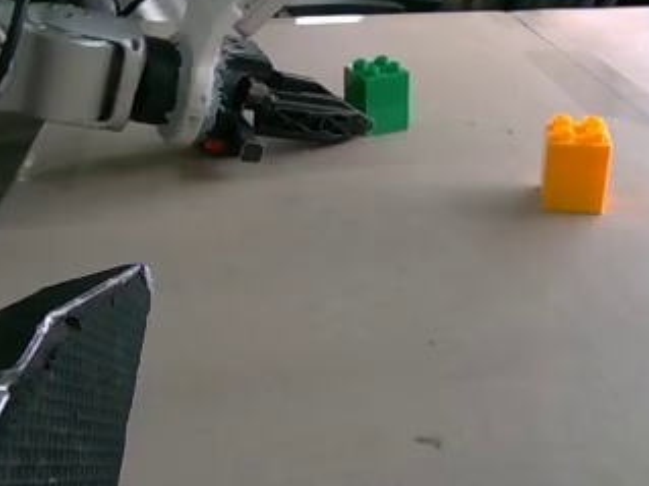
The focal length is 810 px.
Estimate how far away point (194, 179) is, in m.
0.435
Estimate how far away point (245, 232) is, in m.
0.381
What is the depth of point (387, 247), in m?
0.370
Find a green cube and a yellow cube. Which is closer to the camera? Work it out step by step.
Green cube: at (377, 84), depth ≈ 48.7 cm
Yellow cube: at (580, 147), depth ≈ 39.1 cm
Comparison: 39.1 < 48.7
Answer: yellow cube
